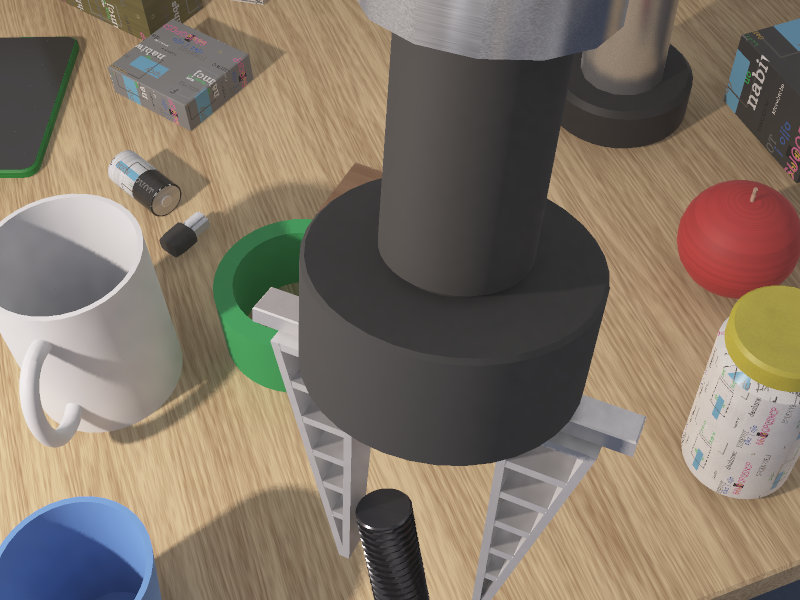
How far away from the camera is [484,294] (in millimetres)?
256

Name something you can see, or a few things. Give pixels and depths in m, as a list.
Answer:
- plug (184, 234): 0.696 m
- box (181, 74): 0.780 m

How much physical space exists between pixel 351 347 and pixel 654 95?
543 millimetres

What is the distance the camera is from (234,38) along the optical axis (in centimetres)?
84.6

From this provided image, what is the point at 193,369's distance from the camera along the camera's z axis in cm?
64.3

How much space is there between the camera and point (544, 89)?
8.80 inches

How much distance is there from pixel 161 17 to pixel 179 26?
0.097ft

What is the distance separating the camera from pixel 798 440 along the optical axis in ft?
1.728

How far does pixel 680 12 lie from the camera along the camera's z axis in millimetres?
849

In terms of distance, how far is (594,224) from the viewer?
707 millimetres

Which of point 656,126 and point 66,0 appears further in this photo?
point 66,0

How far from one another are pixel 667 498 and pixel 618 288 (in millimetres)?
151

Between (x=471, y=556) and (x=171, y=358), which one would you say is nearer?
(x=471, y=556)

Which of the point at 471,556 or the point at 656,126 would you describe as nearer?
the point at 471,556

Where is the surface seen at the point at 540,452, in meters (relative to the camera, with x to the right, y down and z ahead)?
(0.041, 0.044, 0.300)

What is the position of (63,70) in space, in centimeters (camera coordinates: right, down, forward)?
(-26.4, -18.0, 81.4)

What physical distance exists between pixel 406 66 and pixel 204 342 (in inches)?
17.88

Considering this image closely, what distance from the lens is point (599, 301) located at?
262 millimetres
